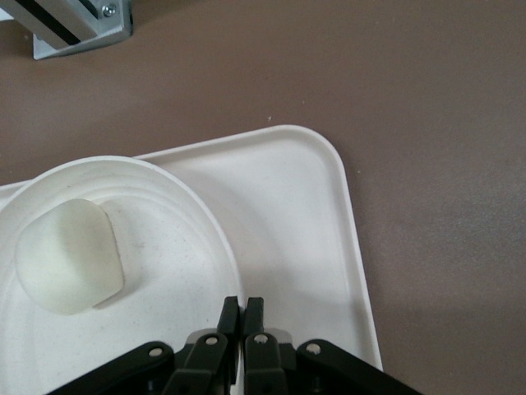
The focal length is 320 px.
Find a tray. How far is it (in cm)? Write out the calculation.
Location: (273, 184)
Opposite edges: (224, 137), (376, 338)
Span in the image = √((376 − 224)² + (338 − 137)²) = 252 px
Real span ≈ 13.9 cm
Depth = focal length × real span / span in the image = 320 × 13.9 / 252 = 17.7 cm
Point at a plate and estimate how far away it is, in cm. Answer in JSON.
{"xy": [179, 267], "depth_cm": 18.7}
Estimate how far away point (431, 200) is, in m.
0.175
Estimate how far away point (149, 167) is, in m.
0.198
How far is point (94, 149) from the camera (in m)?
0.226
